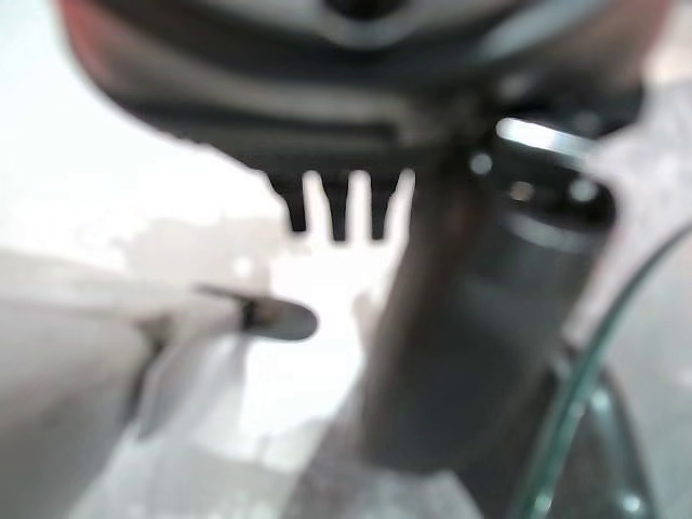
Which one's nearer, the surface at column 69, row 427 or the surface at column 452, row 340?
The surface at column 452, row 340.
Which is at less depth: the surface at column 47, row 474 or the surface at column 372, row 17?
The surface at column 372, row 17.
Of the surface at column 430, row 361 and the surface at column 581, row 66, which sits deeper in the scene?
The surface at column 430, row 361.
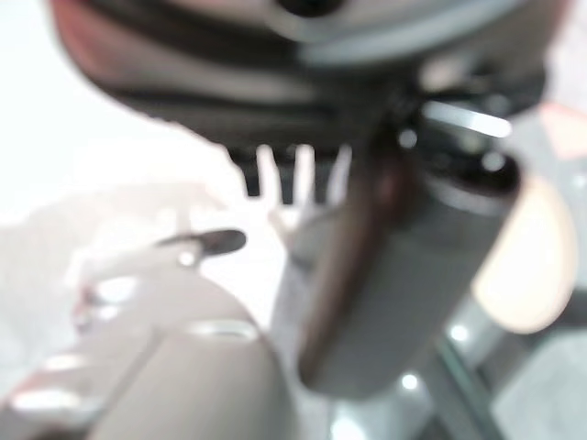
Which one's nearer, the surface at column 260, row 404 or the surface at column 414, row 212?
The surface at column 414, row 212.
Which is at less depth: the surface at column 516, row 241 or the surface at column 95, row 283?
The surface at column 95, row 283.
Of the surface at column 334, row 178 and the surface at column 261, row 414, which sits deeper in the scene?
The surface at column 334, row 178.
